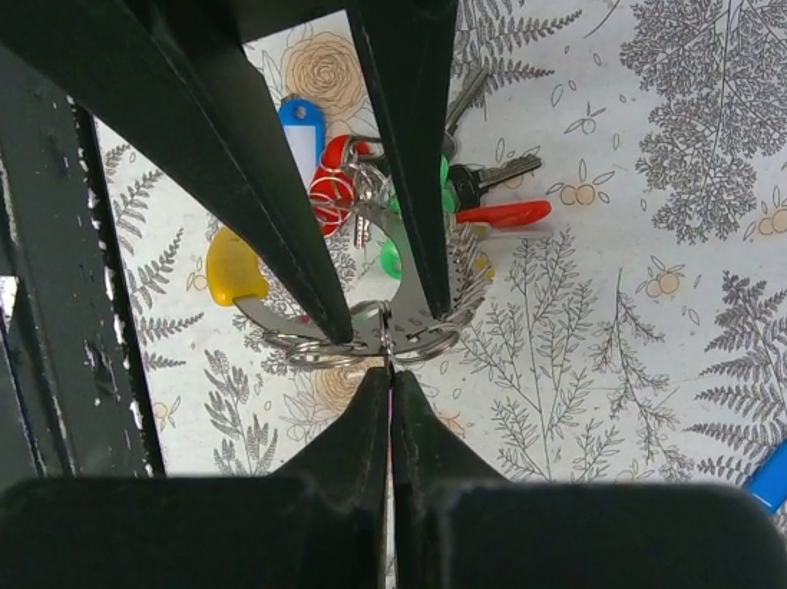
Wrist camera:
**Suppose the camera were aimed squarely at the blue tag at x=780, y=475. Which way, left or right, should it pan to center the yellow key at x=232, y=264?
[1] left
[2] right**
[1] left

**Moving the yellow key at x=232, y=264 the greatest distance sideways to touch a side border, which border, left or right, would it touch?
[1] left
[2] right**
[2] right

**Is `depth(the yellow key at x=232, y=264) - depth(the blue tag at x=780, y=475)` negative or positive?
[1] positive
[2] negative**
[2] negative

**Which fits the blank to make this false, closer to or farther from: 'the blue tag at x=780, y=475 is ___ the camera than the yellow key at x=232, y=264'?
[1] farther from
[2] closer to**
[2] closer to

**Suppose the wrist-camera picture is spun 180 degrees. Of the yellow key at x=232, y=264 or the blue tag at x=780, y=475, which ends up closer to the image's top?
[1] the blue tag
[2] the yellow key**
[1] the blue tag

